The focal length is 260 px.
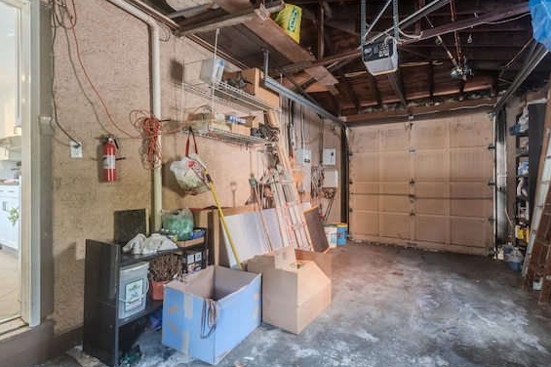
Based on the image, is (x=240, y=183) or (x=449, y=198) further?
(x=449, y=198)

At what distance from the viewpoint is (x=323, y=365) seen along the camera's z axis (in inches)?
71.9

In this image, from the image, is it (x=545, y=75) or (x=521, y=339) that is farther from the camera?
(x=545, y=75)

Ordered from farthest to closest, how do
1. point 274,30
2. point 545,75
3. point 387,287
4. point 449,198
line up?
point 449,198 > point 545,75 > point 387,287 > point 274,30

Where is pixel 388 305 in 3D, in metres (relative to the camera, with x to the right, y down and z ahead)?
(1.18, 1.27, 2.78)

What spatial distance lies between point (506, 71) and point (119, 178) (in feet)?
18.6

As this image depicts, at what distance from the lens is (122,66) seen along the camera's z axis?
7.24 ft

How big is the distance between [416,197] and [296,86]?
341 cm

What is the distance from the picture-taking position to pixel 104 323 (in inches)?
69.7

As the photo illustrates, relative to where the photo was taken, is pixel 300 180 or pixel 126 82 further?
pixel 300 180

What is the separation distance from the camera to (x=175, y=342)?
6.32ft

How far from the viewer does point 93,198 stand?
2.02 m

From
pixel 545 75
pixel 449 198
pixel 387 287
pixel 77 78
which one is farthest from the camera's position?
pixel 449 198

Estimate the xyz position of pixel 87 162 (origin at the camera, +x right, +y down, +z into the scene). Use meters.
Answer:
(-1.45, -0.16, 1.99)

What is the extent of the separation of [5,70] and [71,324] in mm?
4520

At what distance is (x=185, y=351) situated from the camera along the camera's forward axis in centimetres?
188

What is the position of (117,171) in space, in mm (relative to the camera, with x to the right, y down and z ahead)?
(-1327, -102, 2180)

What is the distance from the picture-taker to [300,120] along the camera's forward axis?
540 cm

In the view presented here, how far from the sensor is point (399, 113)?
5.54 m

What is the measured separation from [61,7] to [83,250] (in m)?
1.77

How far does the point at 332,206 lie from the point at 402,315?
3.77 metres

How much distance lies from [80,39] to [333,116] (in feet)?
14.2

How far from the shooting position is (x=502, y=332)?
228 cm
